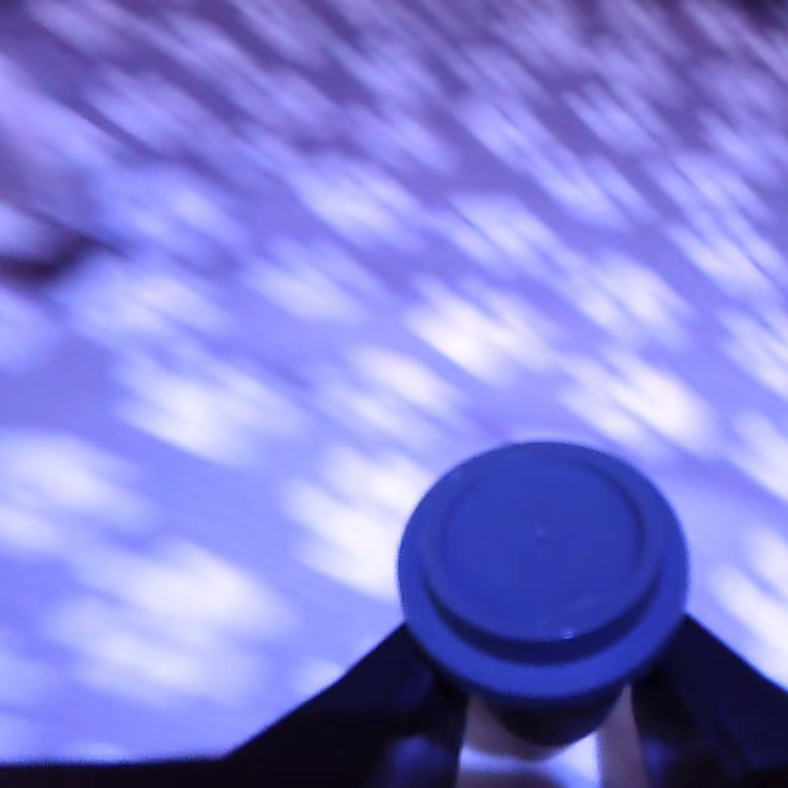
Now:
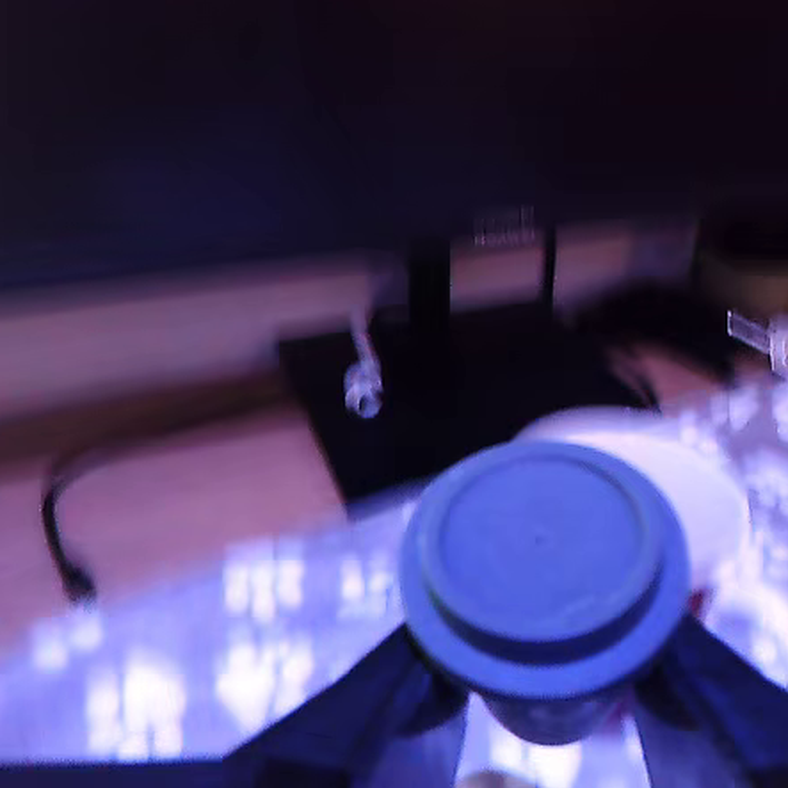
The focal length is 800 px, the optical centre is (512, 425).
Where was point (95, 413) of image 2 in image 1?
out of view
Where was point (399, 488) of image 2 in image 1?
out of view
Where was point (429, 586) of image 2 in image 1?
moved
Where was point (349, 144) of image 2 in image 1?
out of view
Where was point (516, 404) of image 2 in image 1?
out of view
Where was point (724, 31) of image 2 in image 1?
out of view
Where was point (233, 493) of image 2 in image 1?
out of view
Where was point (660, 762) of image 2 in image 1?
on the gripper
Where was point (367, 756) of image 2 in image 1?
on the gripper
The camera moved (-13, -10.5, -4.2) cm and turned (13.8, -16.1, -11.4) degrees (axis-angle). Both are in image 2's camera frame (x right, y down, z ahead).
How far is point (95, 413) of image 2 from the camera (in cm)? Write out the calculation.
Same point in image 1: out of view, so can't triangulate
Depth ≈ 43.7 cm
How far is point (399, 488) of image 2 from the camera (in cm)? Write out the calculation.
Same point in image 1: out of view, so can't triangulate
Depth ≈ 38.0 cm
